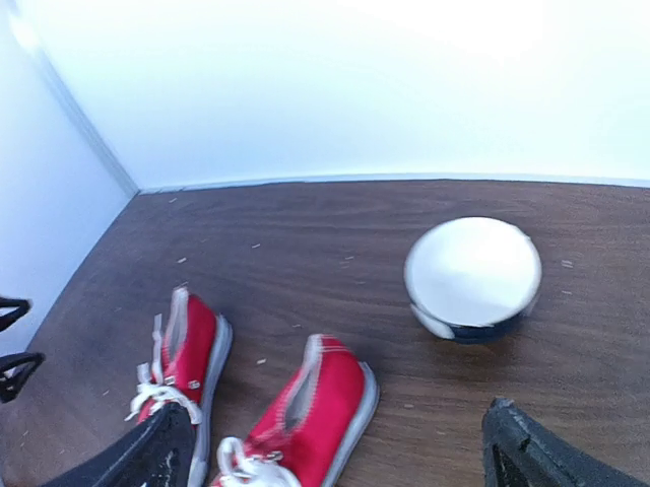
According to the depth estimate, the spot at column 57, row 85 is 583 mm from the camera.
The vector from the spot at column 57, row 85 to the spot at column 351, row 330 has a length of 851 mm.
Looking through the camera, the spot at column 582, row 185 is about 354 mm away.
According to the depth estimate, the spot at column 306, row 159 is 542 mm from the camera.
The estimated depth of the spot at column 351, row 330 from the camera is 338 mm.
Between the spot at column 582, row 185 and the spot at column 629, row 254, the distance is 118 mm.
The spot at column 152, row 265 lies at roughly 535 mm from the camera.
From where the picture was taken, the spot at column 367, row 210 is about 450 mm away.
